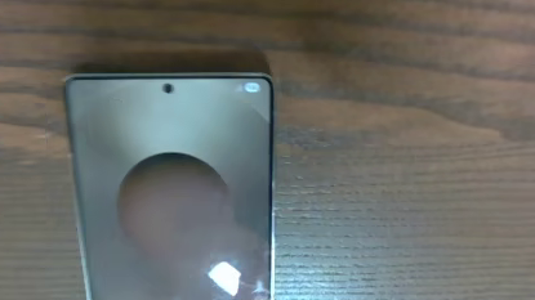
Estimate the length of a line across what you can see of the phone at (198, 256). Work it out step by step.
Physical size ~ 7.6 cm
Edges: (83, 256), (272, 256)
Size in the image = 272 - 83 = 189 px
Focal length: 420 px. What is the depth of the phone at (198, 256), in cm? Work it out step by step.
Depth = focal length * physical size / size in the image = 420 * 7.6 / 189 = 16.9 cm
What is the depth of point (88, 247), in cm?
16.7
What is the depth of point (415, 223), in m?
0.178
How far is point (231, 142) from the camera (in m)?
0.155
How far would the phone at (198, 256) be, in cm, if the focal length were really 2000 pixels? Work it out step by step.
Depth = focal length * physical size / size in the image = 2000 * 7.6 / 189 = 80.4 cm
